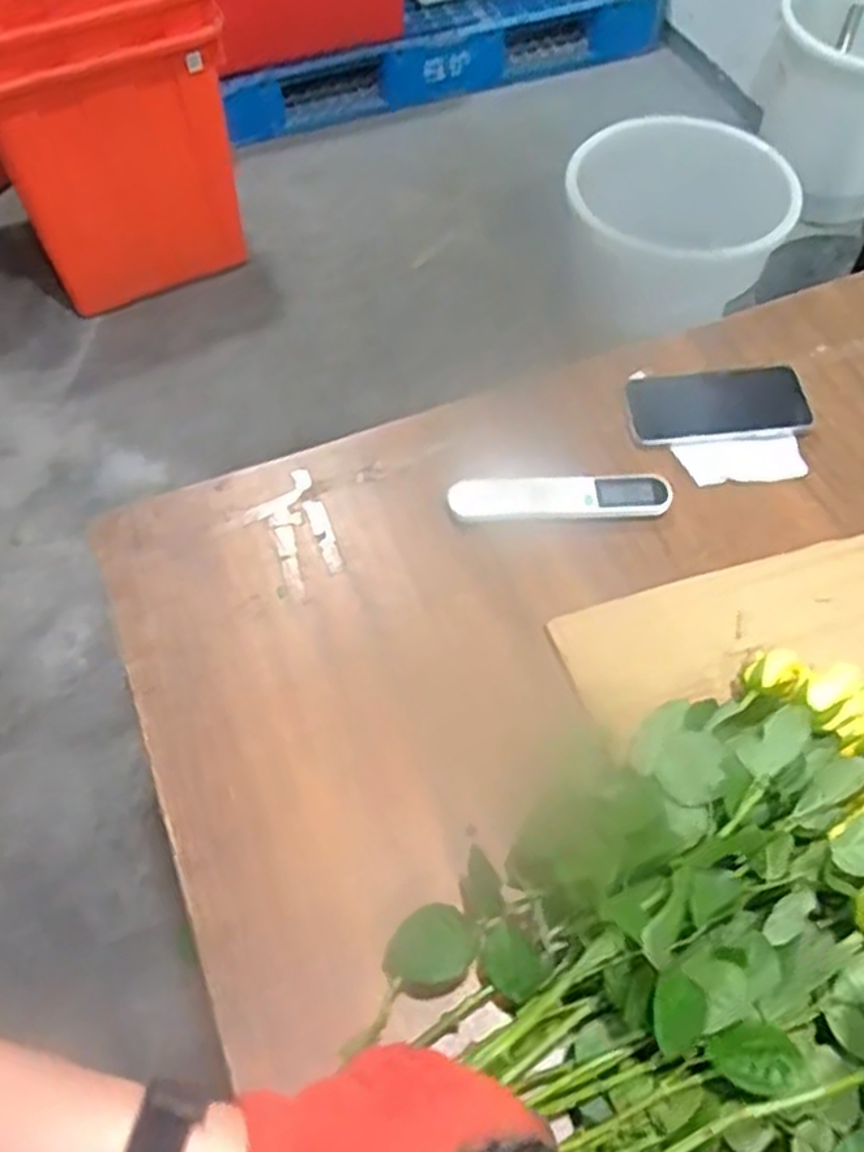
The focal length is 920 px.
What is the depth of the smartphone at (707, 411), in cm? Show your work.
Edges: (628, 414), (807, 400)
Real span across the view ≈ 15.8 cm
Span in pixels = √((807 − 628)² + (414 − 400)²) = 180 px
Distance from the camera = focal length × real span ÷ span in pixels = 920 × 15.8 ÷ 180 = 80.8 cm
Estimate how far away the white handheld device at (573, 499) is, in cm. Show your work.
Edges: (447, 503), (673, 495)
Real span across the view ≈ 18.1 cm
Span in pixels = √((673 − 447)² + (503 − 495)²) = 226 px
Distance from the camera = focal length × real span ÷ span in pixels = 920 × 18.1 ÷ 226 = 73.7 cm
